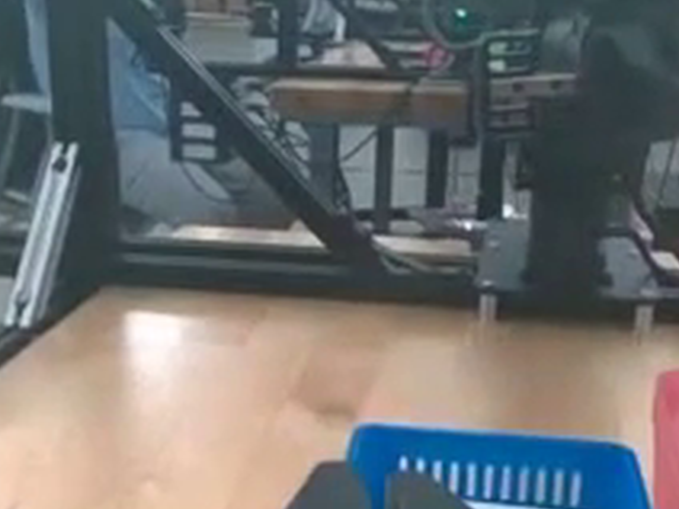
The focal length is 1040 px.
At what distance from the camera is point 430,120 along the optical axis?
2069mm

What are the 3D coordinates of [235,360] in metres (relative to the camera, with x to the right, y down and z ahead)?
(-0.067, 0.068, 0.656)

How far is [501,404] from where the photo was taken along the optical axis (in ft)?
1.956

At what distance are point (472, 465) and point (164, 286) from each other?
1.414 feet

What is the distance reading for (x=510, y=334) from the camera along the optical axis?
71.1 centimetres

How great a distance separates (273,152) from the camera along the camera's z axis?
764 millimetres

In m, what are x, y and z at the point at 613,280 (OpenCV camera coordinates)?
(0.195, 0.020, 0.748)

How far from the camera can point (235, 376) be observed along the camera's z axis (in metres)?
0.632

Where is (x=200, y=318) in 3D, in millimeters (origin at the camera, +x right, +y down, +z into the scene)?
(-100, 47, 738)

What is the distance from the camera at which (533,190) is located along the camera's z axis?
0.744 meters

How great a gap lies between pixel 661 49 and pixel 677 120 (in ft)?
0.162

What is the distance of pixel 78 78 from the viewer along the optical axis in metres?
0.776

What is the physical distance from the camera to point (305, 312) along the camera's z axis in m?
0.749

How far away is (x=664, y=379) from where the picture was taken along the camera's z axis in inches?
18.31

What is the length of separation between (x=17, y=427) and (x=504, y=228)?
46.0cm

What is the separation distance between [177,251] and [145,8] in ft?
0.624

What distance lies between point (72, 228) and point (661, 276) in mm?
442

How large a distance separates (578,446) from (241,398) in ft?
0.779

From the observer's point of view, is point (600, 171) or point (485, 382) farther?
point (600, 171)
